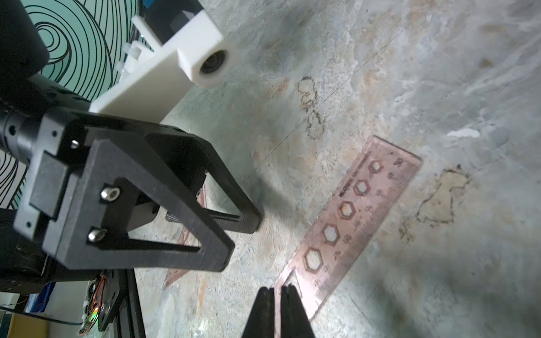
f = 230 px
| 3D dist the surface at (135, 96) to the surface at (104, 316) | 0.317m. |
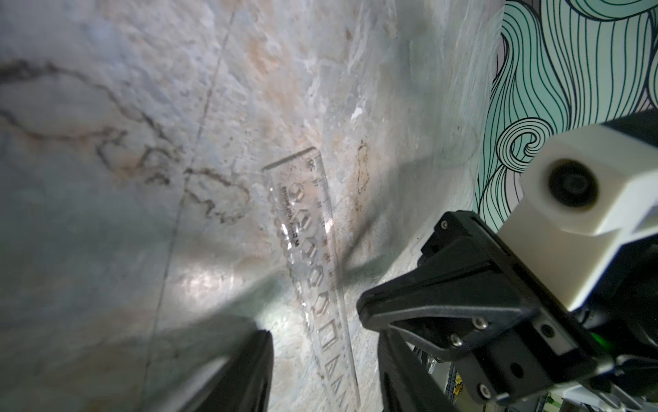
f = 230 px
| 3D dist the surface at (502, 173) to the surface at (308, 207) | 0.657m. |
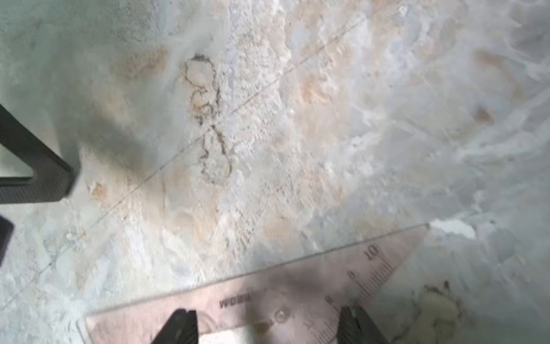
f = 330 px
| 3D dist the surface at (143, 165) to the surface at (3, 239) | 0.053m. |
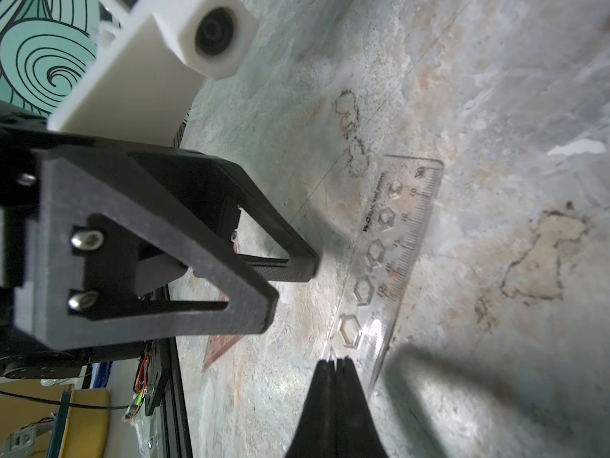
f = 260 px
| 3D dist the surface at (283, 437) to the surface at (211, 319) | 0.083m. |
